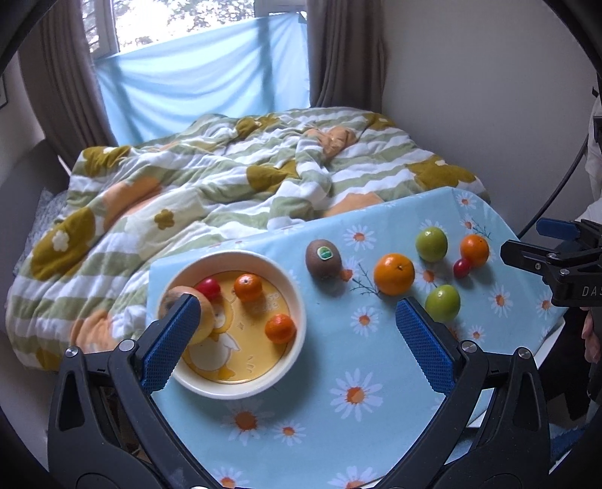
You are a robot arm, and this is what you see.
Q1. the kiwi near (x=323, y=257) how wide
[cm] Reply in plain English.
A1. The breadth of the kiwi near (x=323, y=257) is about 4.9 cm.

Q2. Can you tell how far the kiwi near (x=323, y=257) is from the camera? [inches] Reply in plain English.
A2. The kiwi near (x=323, y=257) sits 12.2 in from the camera.

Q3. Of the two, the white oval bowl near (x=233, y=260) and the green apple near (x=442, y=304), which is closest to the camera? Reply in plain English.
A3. From the camera's viewpoint, the closer of the white oval bowl near (x=233, y=260) and the green apple near (x=442, y=304) is the green apple.

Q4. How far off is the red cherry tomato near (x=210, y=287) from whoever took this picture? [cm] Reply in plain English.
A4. The z-distance from the camera to the red cherry tomato near (x=210, y=287) is 28.9 cm.

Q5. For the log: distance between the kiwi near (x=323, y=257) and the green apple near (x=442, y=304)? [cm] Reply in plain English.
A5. Measured in 3D, the distance from the kiwi near (x=323, y=257) to the green apple near (x=442, y=304) is 17.4 cm.

